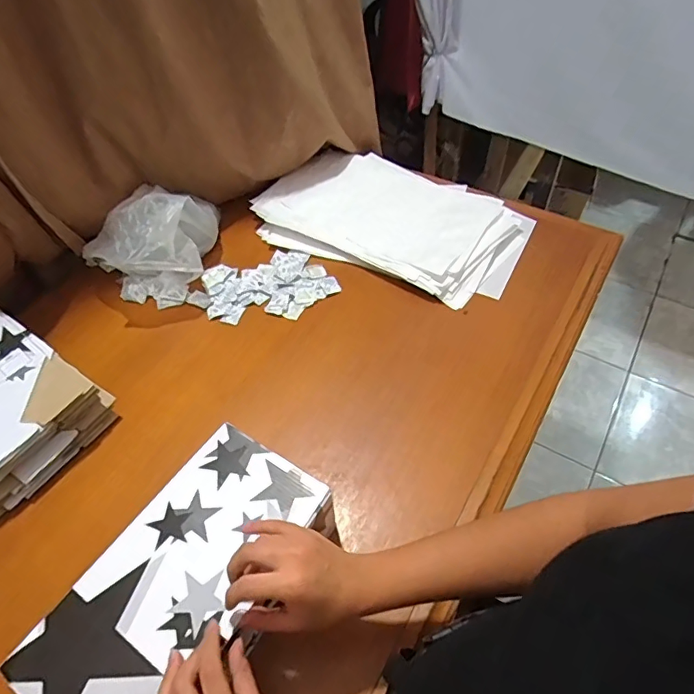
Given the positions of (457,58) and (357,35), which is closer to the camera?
(357,35)

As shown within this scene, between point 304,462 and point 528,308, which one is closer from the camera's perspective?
point 304,462

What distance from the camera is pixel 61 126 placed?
27.80 inches

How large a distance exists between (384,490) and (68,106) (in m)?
0.68

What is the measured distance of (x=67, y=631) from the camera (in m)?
0.43

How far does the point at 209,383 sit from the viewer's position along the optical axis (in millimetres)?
714

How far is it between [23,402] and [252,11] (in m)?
0.62

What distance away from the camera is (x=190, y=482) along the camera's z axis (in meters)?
0.52

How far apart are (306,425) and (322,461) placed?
0.06 meters

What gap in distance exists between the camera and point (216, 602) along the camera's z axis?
0.44 meters

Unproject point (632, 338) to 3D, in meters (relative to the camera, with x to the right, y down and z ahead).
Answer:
(1.002, -0.031, 1.745)

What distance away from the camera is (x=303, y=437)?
650 millimetres

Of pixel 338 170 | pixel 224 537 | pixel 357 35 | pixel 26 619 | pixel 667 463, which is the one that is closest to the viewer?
pixel 224 537

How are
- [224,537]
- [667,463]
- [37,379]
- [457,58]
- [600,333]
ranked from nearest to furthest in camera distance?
1. [224,537]
2. [37,379]
3. [457,58]
4. [667,463]
5. [600,333]

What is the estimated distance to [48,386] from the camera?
618 mm

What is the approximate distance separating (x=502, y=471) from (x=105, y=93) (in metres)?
0.74

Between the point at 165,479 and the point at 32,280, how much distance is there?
0.45m

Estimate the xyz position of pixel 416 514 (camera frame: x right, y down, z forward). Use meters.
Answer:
(0.082, 0.197, 0.585)

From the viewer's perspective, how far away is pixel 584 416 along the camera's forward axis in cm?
154.4

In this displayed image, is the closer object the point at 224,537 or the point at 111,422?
the point at 224,537

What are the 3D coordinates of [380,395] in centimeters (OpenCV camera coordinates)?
(4.6, 6.8, 68.7)

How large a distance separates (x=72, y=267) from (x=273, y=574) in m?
0.71

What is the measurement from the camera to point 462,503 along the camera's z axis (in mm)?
593
